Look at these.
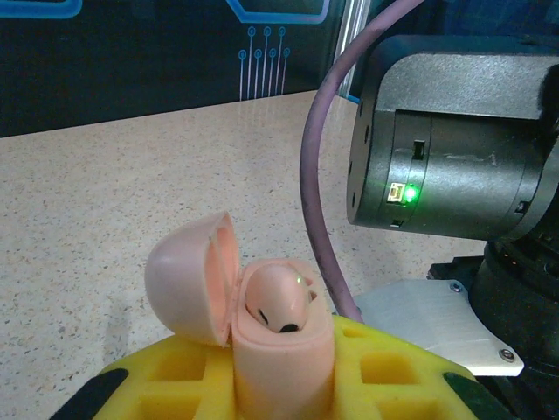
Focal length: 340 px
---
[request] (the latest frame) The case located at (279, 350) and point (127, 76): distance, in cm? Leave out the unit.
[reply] 56.3
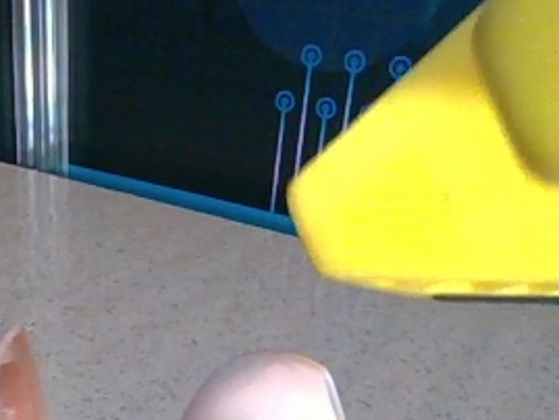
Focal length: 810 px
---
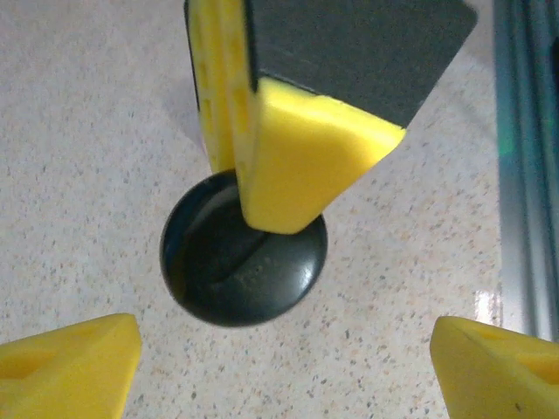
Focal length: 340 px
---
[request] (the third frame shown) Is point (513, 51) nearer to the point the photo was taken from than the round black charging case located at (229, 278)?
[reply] no
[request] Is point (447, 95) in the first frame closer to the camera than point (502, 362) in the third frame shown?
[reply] no
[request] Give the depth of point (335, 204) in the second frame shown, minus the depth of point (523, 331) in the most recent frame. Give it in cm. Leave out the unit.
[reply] -10.4
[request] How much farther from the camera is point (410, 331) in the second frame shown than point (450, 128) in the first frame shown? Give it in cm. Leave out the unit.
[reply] 40.7
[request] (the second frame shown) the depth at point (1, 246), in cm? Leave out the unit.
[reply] 58.0
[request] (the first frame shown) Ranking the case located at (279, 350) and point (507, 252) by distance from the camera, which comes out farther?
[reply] point (507, 252)
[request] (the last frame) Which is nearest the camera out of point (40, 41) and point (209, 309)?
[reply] point (209, 309)
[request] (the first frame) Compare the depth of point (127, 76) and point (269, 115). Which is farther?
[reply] point (269, 115)
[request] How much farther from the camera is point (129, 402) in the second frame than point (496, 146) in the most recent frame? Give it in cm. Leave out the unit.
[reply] 11.5
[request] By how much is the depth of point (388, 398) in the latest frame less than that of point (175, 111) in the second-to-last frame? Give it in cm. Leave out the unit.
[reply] 54.0
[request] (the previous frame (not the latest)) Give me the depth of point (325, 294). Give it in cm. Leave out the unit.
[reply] 55.5
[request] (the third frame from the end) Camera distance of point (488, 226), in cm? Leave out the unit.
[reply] 11.5
